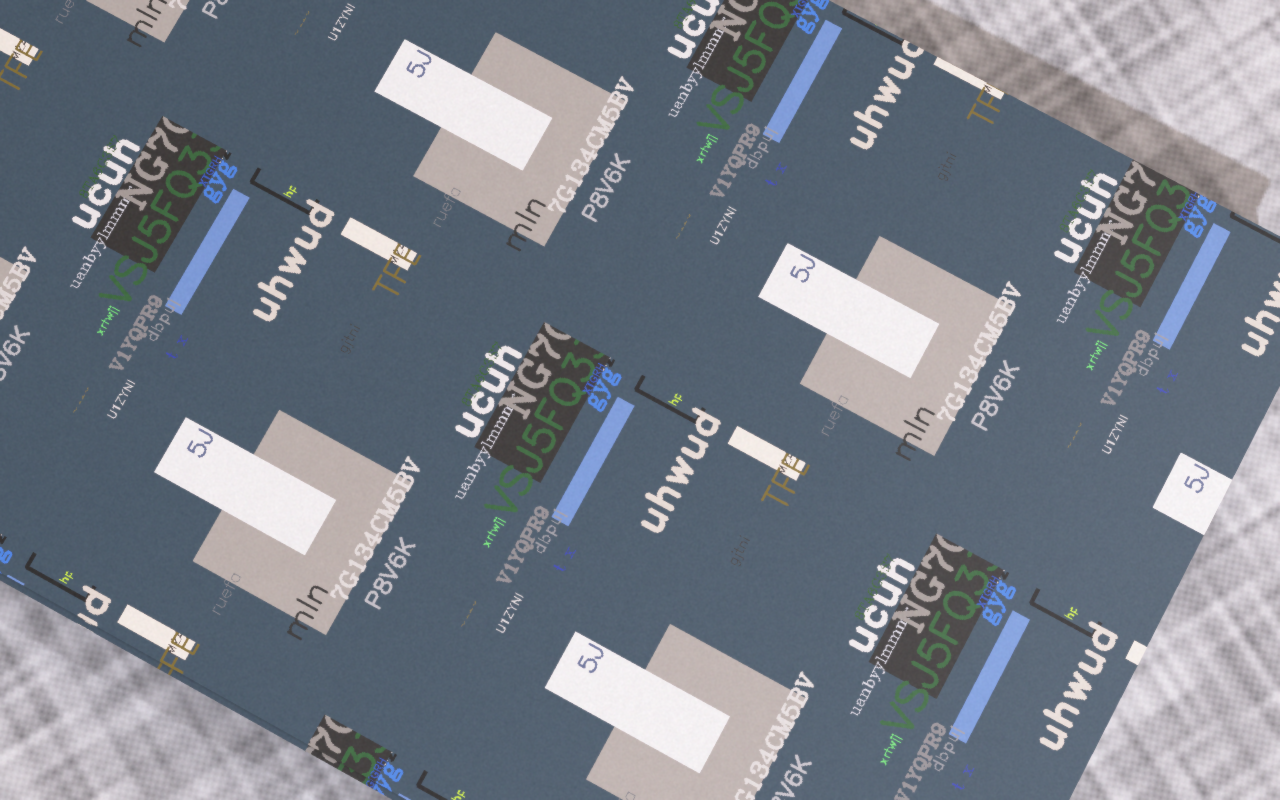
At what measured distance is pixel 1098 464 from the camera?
26.9 centimetres

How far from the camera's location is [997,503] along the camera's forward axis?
26.9 cm

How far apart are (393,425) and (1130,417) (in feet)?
0.317

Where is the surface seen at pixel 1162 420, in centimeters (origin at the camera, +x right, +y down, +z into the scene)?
(6.8, 0.3, 27.0)

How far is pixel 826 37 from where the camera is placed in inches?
10.90

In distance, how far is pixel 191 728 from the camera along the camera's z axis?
0.940 feet

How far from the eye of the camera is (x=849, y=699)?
26.5 centimetres

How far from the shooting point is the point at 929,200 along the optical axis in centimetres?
27.4

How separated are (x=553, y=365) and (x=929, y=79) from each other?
6.3cm

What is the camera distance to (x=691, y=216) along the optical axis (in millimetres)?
274

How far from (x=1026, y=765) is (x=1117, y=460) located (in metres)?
0.041

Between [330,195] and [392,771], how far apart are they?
2.99 inches

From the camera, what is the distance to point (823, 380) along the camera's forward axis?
0.271m

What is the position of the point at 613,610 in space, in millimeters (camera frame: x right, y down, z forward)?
(-3, 27, 267)

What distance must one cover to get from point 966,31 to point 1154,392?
0.208ft

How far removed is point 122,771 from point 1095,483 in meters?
0.138

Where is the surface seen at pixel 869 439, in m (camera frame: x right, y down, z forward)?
(0.030, 0.005, 0.270)

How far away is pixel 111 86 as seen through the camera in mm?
276
